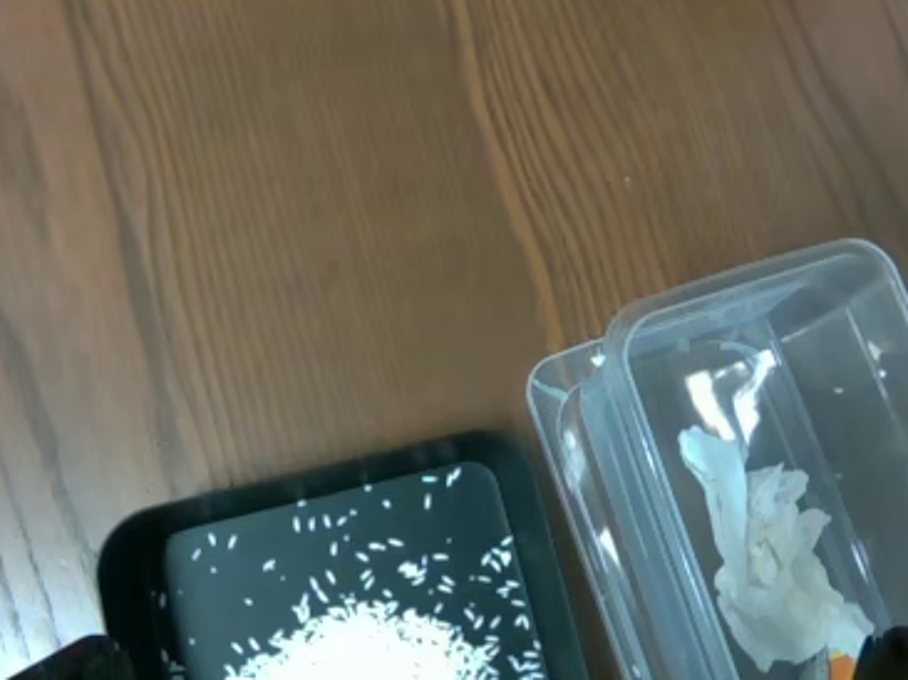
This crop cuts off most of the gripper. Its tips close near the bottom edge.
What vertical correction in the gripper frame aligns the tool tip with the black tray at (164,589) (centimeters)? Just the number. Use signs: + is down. 16.8
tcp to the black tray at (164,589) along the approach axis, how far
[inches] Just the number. 8.5
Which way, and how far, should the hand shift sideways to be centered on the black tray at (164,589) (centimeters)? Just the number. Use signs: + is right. -14.8
